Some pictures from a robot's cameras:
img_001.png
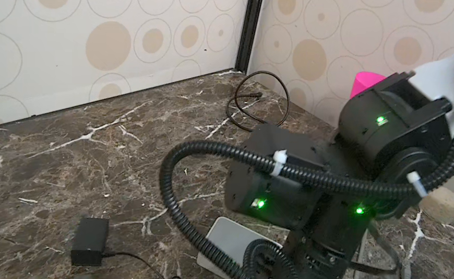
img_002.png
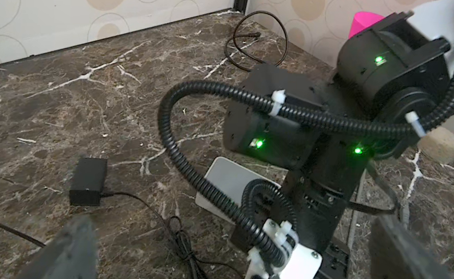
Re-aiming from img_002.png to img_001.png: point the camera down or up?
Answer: up
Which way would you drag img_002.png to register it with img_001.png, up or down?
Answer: down
